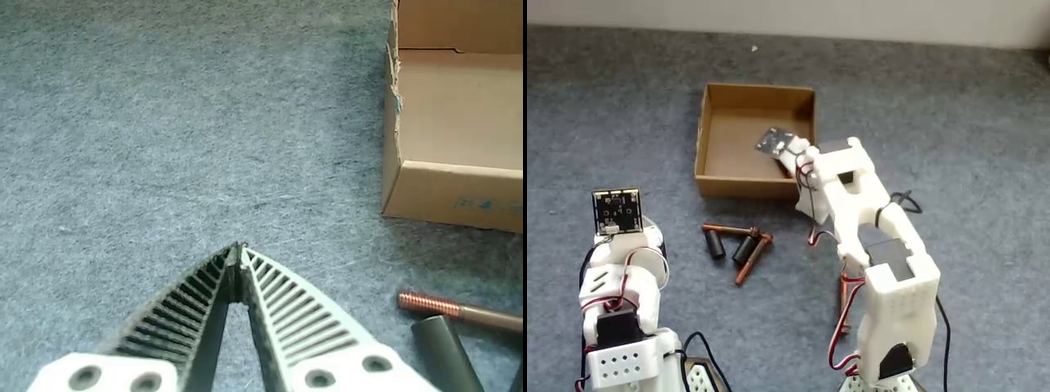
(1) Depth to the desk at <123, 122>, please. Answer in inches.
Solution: 11.1 inches from the camera.
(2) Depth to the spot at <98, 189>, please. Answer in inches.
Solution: 9.9 inches from the camera.
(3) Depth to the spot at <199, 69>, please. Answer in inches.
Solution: 12.0 inches from the camera.
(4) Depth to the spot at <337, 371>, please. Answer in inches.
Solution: 2.9 inches from the camera.
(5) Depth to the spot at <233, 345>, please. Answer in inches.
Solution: 7.4 inches from the camera.
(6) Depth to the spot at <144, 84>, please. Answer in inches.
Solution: 11.9 inches from the camera.
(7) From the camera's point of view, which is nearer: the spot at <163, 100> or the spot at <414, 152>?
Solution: The spot at <414, 152> is nearer the lens.
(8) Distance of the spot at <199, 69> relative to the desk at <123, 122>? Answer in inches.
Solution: About 3.0 inches.
